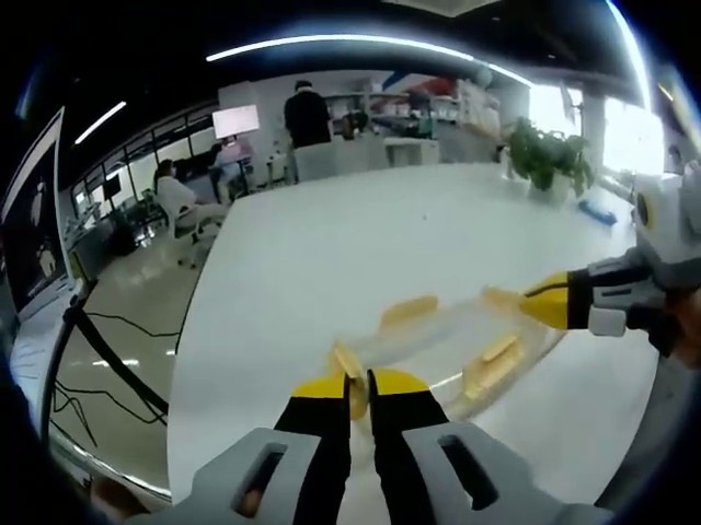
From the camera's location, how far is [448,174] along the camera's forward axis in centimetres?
91.1

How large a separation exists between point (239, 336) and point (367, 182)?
2.413 ft

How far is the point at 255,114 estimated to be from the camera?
201.2 centimetres

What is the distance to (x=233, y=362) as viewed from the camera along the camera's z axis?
233 millimetres

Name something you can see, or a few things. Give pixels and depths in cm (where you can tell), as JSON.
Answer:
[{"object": "end latch", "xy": [348, 366]}, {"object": "white table", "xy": [362, 241], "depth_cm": 44.8}, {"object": "clear plastic food container", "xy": [438, 334]}, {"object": "potted plant", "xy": [548, 159]}]

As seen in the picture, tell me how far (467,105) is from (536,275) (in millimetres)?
1450

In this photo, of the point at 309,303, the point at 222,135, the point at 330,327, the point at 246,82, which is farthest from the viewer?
the point at 246,82

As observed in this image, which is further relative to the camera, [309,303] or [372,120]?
[372,120]

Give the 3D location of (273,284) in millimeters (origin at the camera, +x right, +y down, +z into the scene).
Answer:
(-135, 33, 358)

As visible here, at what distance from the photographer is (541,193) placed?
0.69 metres

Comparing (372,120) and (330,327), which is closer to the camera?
(330,327)

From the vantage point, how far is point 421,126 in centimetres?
319.8

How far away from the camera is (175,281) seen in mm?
1782

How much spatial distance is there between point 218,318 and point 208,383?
0.11m

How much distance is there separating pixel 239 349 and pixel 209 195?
3506 mm

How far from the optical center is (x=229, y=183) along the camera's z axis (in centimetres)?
295.7

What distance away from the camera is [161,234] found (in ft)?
8.80

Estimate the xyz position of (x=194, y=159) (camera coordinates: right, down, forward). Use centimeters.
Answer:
(-268.0, -173.2, 284.5)
